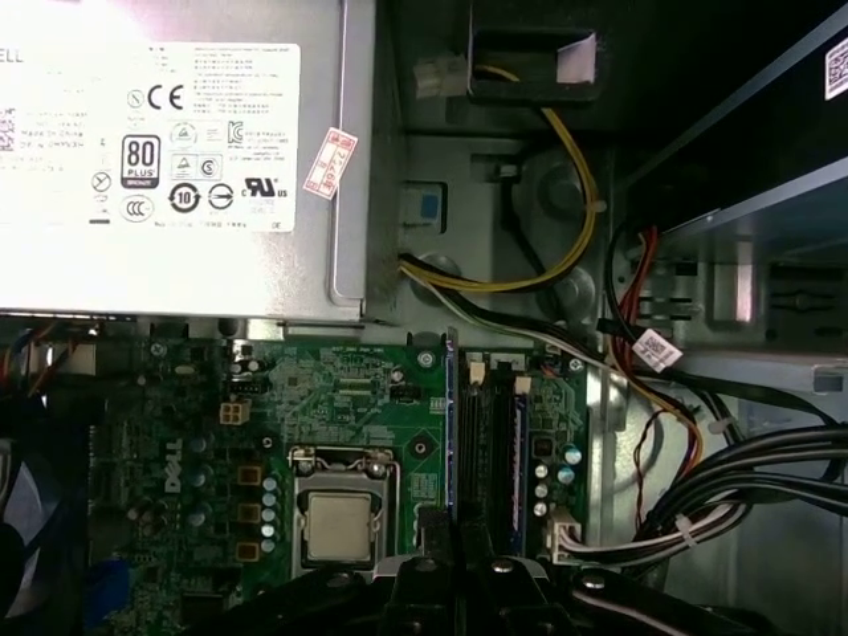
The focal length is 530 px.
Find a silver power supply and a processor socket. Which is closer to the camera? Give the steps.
Silver power supply: at (158, 147), depth ≈ 11.7 cm
Processor socket: at (337, 524), depth ≈ 24.9 cm
Depths: 11.7 < 24.9
Closer to the camera: silver power supply
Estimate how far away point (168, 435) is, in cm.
25.7
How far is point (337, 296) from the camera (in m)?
0.115
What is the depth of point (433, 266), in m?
0.242
